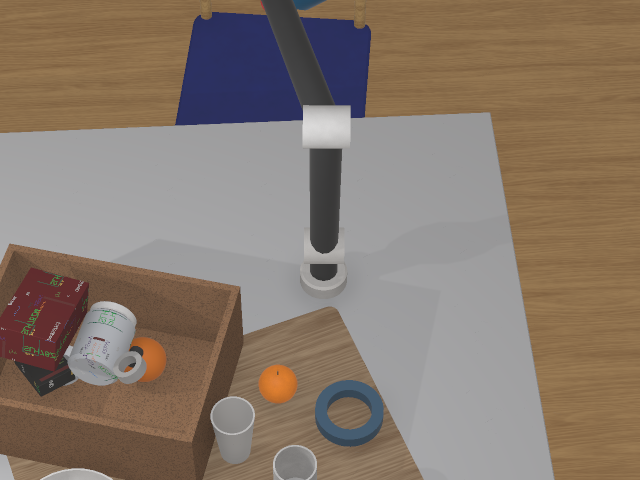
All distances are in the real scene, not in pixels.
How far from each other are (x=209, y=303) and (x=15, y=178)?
1.799ft

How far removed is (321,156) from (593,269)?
1730 mm

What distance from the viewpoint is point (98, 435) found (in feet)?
7.65

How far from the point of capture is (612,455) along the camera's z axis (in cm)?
348.8

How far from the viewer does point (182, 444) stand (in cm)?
229.5

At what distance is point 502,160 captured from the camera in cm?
402.7

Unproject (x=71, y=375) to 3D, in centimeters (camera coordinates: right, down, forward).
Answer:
(-41.6, 22.7, 250.0)

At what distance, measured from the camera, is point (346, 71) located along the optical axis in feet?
11.78

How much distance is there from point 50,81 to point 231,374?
188.9 centimetres

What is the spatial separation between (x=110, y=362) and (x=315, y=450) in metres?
0.37

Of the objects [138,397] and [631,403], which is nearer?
[138,397]

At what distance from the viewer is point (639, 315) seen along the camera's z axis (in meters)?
3.73

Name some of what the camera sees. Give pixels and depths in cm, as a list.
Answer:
- jar (102, 342): 242.5 cm

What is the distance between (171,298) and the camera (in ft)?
8.24

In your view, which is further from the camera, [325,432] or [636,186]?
[636,186]

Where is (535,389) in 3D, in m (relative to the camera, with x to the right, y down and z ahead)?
(0.367, 0.255, 2.545)

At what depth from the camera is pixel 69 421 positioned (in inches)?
91.23

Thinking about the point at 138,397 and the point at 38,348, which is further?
the point at 138,397
